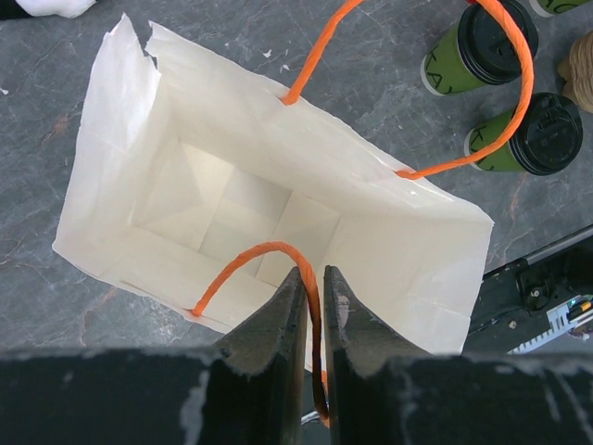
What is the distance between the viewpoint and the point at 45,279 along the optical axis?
42.1 centimetres

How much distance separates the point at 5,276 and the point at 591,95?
716 mm

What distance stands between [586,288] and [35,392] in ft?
2.11

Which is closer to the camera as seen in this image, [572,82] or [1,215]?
[1,215]

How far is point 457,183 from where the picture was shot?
0.52m

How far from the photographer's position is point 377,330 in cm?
8.6

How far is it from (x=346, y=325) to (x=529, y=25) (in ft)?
1.48

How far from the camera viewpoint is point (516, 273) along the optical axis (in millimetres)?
545

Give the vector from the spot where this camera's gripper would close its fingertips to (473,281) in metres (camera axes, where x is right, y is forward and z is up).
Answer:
(0.096, 0.076, -0.015)

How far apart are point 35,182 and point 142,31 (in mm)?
191

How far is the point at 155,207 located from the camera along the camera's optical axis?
1.446ft

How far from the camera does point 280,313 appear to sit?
0.10m

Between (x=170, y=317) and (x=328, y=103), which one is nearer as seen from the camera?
(x=170, y=317)

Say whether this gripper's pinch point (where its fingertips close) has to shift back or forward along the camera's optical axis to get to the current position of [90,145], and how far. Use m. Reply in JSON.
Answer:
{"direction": "forward", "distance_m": 0.035}

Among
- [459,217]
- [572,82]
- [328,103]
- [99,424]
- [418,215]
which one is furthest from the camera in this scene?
[572,82]

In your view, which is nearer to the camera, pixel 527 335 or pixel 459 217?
pixel 459 217

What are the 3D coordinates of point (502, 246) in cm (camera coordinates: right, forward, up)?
(28.8, 54.1, -3.3)

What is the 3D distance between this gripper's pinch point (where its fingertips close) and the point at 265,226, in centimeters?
32.3

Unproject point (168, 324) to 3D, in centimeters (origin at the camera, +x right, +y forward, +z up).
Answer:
(-14.0, 44.8, -11.2)

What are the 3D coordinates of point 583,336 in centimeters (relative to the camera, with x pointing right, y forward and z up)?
(43.0, 57.1, -17.0)

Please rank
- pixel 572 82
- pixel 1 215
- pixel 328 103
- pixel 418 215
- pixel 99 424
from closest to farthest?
pixel 99 424
pixel 418 215
pixel 1 215
pixel 328 103
pixel 572 82

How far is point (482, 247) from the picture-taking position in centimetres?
22.4

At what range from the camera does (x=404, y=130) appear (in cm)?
50.4

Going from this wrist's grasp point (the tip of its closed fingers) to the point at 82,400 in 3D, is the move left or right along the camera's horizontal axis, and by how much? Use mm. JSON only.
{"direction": "left", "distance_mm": 24}

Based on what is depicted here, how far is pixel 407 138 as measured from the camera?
0.51 meters

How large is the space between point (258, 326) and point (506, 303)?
55.1cm

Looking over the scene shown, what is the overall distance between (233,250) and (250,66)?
0.21 metres
